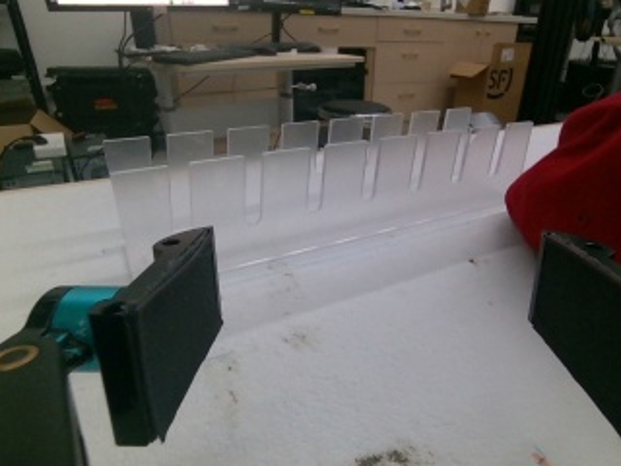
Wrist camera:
Operator: Distance of the point at (99, 82) from the lens?
1. 2.5 metres
2. 1.5 metres
Robot: 1
Operator: Estimate the camera's range to the point at (424, 175).
1. 0.2 metres
2. 0.3 metres
Robot: 2
Operator: Where along the depth axis is the point at (416, 68), counting from the camera?
1. 1.9 metres
2. 2.8 metres
Robot: 2
Operator: camera to the point at (261, 119) distance pls
1. 2.1 metres
2. 9.9 metres
3. 21.6 metres
4. 4.5 metres
Robot: 1
Operator: Does the point at (28, 86) appear closer to the camera than the point at (410, 282) in this picture?
1. No
2. Yes
Robot: 1
Operator: I need to know if the point at (328, 22) is closer than 1.3 metres to the camera.
1. No
2. Yes
Robot: 1
